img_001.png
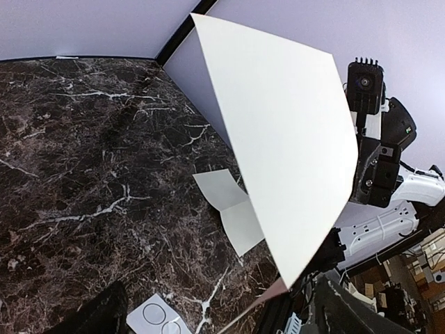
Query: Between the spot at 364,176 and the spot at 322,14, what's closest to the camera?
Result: The spot at 364,176
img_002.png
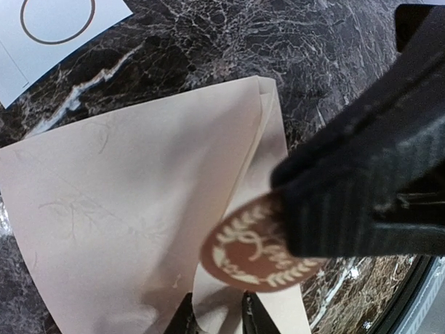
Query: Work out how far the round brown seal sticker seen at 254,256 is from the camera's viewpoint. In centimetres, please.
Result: About 4.7 centimetres
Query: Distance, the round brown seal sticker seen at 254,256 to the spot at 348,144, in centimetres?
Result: About 2.7 centimetres
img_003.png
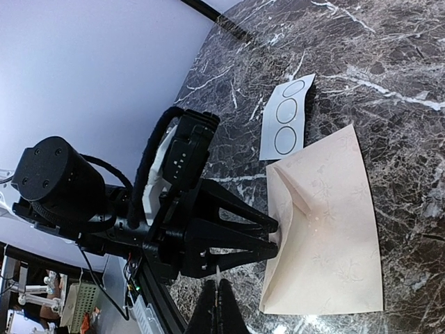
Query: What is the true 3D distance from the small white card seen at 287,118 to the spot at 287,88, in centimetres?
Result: About 5.1 centimetres
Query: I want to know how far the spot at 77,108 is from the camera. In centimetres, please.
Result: About 60.3 centimetres
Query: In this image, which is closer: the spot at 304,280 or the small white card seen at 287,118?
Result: The spot at 304,280
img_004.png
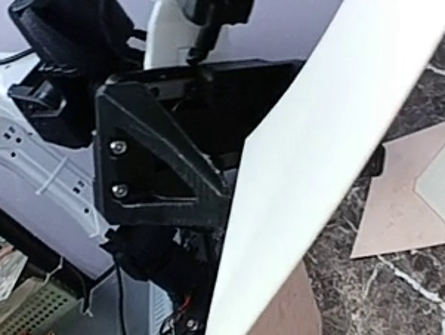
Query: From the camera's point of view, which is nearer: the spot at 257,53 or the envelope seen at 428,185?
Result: The envelope seen at 428,185
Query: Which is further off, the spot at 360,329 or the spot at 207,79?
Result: The spot at 360,329
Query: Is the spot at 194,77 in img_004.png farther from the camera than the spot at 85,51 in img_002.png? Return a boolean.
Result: True
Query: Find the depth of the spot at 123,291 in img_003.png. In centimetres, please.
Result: About 50.2 centimetres
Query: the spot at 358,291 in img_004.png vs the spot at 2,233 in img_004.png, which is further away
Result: The spot at 2,233 in img_004.png
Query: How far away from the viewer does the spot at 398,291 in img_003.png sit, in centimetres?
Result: About 11.5 centimetres
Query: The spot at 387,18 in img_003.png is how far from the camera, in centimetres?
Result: About 18.3 centimetres
